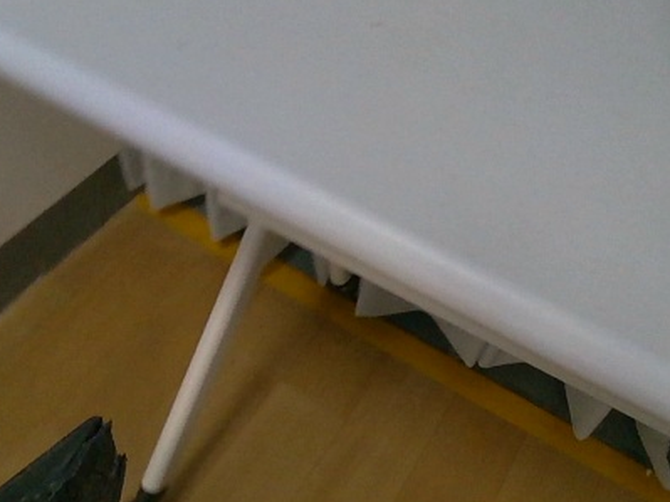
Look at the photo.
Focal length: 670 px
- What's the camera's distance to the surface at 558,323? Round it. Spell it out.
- Twenty-four centimetres.
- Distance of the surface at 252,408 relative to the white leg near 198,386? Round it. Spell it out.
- Twenty-five centimetres.
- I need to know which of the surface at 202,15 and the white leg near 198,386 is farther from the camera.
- The white leg near 198,386.
